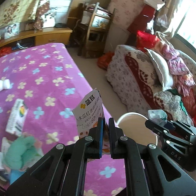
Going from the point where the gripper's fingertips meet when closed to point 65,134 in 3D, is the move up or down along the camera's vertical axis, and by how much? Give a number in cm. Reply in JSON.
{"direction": "down", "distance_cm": 6.6}

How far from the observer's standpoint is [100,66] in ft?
4.228

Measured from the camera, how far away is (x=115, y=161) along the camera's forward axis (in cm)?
21.9

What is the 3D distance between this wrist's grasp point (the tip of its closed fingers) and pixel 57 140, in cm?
16.9

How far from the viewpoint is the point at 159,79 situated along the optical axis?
2.012 ft

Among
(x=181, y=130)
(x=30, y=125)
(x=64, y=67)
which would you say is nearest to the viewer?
(x=181, y=130)

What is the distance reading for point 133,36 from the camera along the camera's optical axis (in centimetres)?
120.1

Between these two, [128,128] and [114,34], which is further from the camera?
[114,34]

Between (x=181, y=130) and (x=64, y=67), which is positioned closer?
(x=181, y=130)

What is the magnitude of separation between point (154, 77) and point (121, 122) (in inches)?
18.94

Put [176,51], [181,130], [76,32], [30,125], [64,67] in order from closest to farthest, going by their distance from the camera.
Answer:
1. [181,130]
2. [30,125]
3. [64,67]
4. [176,51]
5. [76,32]

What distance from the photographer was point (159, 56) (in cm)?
63.0

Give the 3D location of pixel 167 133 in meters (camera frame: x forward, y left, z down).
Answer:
(0.118, -0.118, 0.061)

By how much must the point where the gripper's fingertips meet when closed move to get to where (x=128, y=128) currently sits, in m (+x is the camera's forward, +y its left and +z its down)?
(0.438, -0.185, 0.164)

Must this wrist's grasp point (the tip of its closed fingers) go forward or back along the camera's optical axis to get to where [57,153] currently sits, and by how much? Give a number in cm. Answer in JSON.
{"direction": "back", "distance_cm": 7.4}

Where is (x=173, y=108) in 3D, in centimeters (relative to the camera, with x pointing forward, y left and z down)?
(53.3, -57.7, 8.3)

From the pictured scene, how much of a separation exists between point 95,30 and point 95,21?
0.155 meters

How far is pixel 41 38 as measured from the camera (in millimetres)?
893

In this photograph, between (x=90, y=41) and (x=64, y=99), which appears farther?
(x=90, y=41)

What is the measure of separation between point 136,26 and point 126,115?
1382 millimetres

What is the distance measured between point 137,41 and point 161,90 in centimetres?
61.6

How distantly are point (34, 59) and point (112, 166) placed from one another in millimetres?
594

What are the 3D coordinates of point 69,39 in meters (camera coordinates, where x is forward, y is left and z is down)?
(1.356, 0.518, -1.034)

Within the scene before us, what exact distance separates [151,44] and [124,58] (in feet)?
1.204

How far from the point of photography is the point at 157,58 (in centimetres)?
61.1

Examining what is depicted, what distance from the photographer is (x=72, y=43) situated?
143.1cm

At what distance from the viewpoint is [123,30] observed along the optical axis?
1221 mm
